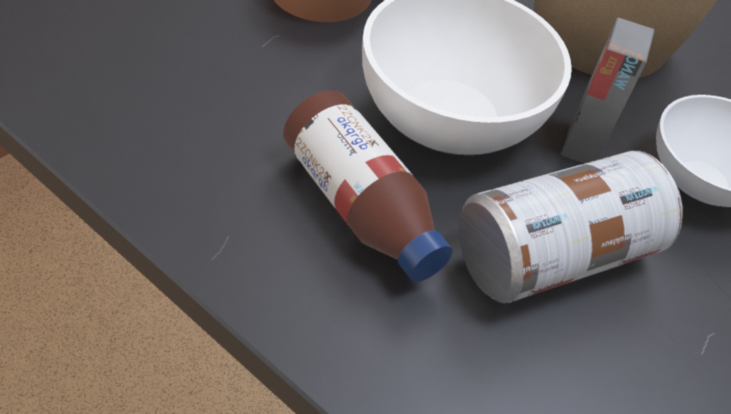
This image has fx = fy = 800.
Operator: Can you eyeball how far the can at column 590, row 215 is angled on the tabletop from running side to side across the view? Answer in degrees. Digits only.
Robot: 24
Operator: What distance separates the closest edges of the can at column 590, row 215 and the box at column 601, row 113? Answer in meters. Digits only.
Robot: 0.028
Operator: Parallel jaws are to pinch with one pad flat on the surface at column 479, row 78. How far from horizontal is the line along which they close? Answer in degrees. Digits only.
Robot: 50
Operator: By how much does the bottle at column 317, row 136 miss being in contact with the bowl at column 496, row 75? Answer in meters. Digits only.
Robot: 0.015
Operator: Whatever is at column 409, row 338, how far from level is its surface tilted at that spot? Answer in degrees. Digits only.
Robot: 0
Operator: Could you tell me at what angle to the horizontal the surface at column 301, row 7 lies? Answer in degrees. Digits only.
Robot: 76
